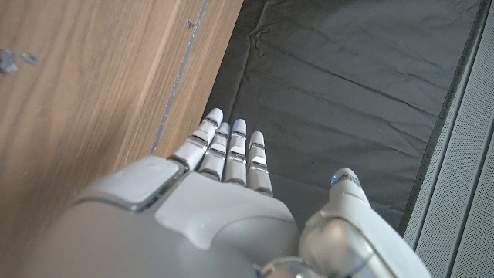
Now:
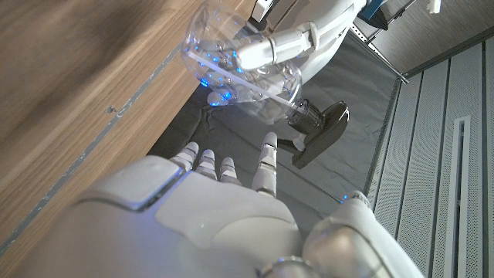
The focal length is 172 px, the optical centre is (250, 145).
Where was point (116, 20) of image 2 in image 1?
out of view
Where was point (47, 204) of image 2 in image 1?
[166, 121]
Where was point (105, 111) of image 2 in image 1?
[186, 26]
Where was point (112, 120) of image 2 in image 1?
[190, 40]
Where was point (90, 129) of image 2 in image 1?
[180, 46]
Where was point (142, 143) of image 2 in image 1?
[208, 77]
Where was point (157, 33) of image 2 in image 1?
out of view
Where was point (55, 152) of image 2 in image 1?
[165, 66]
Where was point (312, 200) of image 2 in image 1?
[382, 110]
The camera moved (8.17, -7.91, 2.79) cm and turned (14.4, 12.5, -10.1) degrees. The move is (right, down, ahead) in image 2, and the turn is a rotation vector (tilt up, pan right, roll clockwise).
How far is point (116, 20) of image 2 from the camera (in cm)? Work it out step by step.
In image 1: out of view, so can't triangulate
Depth ≈ 19.7 cm
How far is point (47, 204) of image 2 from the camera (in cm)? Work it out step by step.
In image 1: (166, 121)
Lens distortion: small
Corrected for the turn = (166, 121) rotated by (-14.4, -12.5, 10.1) degrees = (118, 144)
Shift in x = 118 - 47 = 71 px
Pixels from centre = 118 - 250 = -132 px
Depth = (focal length × move right - pixels from centre × move ahead) / shift = (172 × 8.17 - (-132) × 2.79) / 71 = (1405.24 - (-368.28)) / 71 = 1773.52 / 71 = 25.0 cm
